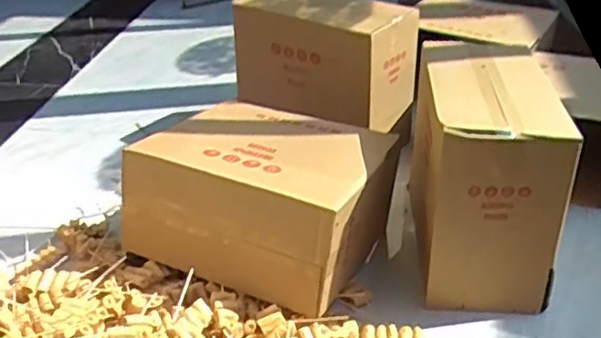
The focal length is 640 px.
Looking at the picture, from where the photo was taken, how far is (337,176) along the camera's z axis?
113.5cm

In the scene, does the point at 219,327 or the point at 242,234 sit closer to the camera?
the point at 219,327

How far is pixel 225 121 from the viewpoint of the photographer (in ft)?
4.32

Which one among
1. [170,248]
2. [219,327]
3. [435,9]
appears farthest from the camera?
[435,9]

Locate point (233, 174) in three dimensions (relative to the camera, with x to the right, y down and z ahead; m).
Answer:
(-0.111, 0.010, 1.060)

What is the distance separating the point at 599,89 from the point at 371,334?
0.84 metres

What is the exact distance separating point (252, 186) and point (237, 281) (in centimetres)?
23.9

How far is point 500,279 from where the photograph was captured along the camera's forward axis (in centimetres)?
101.9

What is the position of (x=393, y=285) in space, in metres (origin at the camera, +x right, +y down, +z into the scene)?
(0.174, 0.219, 1.208)

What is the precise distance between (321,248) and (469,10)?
125.2 cm

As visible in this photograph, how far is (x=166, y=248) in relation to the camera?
1166mm

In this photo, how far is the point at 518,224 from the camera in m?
0.97

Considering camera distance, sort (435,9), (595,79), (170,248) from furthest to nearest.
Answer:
1. (435,9)
2. (595,79)
3. (170,248)

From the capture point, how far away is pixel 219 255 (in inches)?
47.02

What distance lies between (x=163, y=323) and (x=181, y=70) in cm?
149.4

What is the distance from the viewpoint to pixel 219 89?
83.81 inches

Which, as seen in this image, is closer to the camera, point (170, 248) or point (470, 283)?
point (470, 283)

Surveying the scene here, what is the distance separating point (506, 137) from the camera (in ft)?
3.03

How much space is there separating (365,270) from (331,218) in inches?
10.44

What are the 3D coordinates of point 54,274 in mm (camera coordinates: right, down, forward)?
(-391, 168, 1022)

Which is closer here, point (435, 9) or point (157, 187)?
point (157, 187)

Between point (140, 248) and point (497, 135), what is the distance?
66.4 centimetres

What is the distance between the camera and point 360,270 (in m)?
1.14
